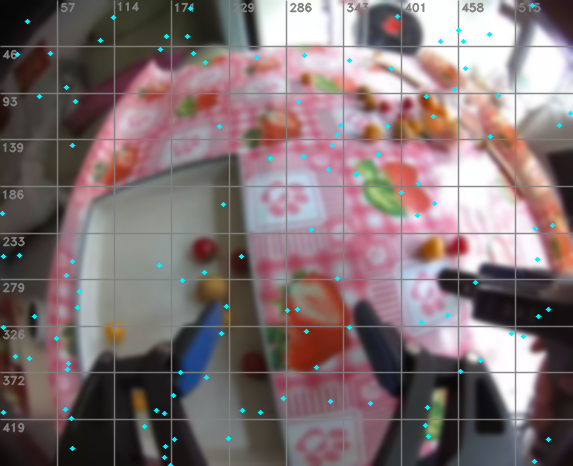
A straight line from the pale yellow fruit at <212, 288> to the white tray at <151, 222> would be 12.4cm long.
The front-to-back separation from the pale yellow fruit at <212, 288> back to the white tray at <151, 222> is 5.1cm.
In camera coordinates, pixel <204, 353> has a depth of 8.2cm.
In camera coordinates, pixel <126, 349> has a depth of 16.2cm.
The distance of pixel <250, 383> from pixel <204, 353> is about 9.9cm.
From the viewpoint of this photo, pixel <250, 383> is 15.5cm away.
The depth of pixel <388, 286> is 18.4cm.
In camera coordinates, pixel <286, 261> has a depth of 19.8cm.
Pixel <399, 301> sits 17.8cm from the camera.
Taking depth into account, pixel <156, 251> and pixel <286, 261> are 13.6cm apart.
